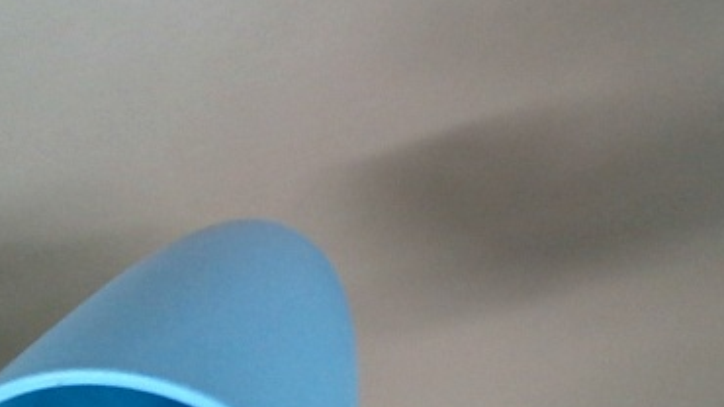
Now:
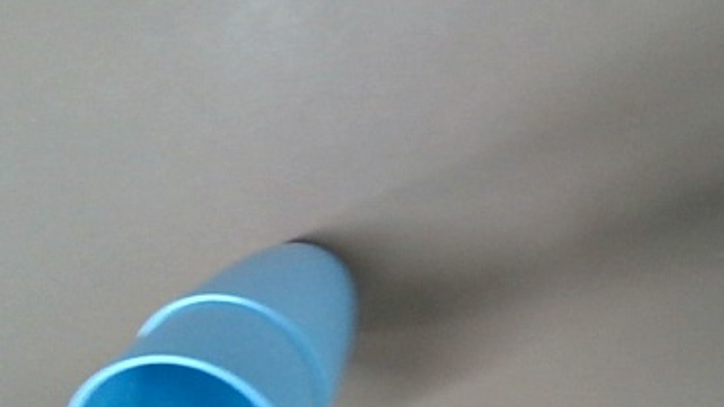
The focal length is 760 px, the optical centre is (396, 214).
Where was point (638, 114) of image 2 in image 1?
[147, 238]
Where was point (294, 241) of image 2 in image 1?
out of view
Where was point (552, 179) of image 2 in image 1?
[69, 280]
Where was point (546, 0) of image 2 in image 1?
[60, 120]
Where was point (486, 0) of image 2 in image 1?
[2, 108]
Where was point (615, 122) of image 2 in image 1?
[126, 241]
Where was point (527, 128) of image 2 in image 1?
[44, 231]
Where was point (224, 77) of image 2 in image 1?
out of view
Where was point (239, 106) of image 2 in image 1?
out of view
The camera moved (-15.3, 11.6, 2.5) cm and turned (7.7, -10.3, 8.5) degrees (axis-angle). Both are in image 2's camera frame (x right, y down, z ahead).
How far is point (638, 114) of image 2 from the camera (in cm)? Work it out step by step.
In image 1: (147, 238)
Lens distortion: small
Without the rotation = (147, 238) rotated by (-7.7, 10.3, -8.5) degrees = (302, 364)
Shift in x = 302 - 638 = -336 px
Pixels from centre = 302 - 396 = -94 px
Depth = (focal length * move right - pixels from centre * move ahead) / shift = (760 * (-15.3) - (-94) * 2.5) / (-336) = (-11628 - (-235)) / (-336) = -11393 / (-336) = 33.9 cm
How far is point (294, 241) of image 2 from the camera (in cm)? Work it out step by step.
In image 1: out of view, so can't triangulate
Depth: about 38.2 cm
